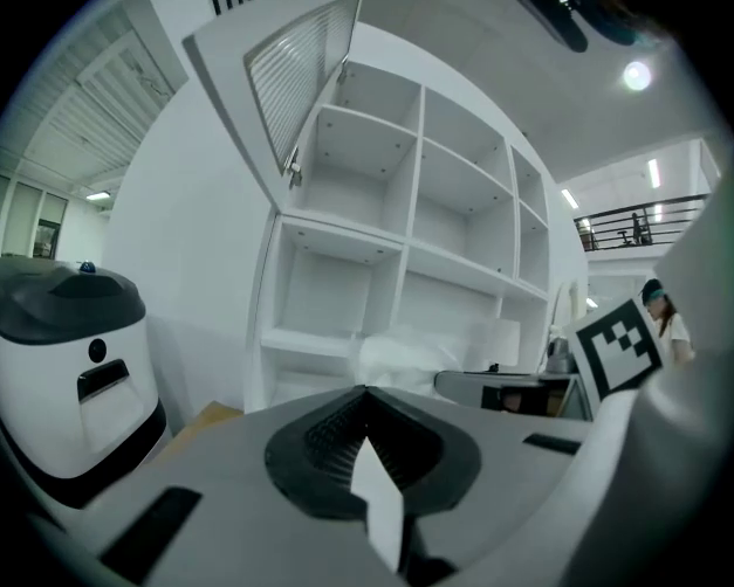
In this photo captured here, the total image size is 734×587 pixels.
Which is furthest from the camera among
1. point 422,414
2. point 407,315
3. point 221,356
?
point 407,315

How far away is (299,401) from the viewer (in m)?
0.08

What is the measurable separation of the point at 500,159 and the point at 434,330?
64.5 centimetres

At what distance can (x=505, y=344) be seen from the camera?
1.615 ft

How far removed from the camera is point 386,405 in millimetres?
85

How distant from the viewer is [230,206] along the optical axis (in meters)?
0.39

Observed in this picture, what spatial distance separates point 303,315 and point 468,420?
0.46 m

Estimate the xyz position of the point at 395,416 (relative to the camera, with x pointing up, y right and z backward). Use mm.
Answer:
(-61, 14, -76)

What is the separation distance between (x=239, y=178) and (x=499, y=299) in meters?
1.05

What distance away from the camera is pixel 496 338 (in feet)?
1.69

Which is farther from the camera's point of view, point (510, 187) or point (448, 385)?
point (510, 187)

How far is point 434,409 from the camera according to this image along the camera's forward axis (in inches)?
2.88

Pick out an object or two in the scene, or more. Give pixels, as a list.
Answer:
- louvred door (301,80)
- pack (400,354)

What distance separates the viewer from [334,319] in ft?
1.60

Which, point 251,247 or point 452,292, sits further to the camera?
point 452,292

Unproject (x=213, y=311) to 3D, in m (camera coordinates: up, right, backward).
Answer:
(-0.046, -0.405, -0.379)

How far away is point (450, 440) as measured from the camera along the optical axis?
46mm

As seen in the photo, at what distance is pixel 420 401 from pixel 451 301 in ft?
1.91
